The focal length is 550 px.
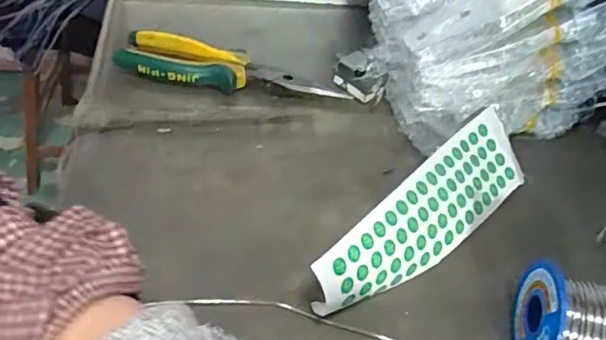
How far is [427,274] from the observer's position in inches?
14.07

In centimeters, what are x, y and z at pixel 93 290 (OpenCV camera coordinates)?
(-8.1, 4.7, 21.1)

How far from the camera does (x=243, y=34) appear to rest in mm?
534

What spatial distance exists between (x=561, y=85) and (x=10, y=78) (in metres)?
1.644

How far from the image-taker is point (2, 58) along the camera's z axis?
1617mm

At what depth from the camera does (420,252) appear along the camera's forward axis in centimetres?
34.7

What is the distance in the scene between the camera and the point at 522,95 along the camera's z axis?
1.390 ft

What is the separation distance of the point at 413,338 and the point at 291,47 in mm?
311

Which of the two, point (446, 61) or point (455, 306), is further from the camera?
point (446, 61)

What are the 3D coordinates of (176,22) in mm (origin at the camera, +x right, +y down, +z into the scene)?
(-125, -146, 542)

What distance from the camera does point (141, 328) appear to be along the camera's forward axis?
0.643ft

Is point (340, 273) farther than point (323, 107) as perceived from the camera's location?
No

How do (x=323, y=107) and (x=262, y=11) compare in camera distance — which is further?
(x=262, y=11)

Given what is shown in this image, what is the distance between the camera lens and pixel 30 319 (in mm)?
193

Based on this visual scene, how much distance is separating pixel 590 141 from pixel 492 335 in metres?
0.238

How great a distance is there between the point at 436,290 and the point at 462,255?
3.4 cm

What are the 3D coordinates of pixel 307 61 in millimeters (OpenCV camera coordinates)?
(5, -106, 536)

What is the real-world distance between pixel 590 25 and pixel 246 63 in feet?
0.879

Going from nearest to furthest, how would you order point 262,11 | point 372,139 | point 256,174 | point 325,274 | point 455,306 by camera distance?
point 325,274 → point 455,306 → point 256,174 → point 372,139 → point 262,11

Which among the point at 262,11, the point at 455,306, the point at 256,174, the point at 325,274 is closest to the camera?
the point at 325,274

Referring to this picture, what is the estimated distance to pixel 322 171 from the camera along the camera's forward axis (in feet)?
1.351

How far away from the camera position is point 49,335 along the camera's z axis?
7.84 inches

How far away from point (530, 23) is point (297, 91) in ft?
0.609
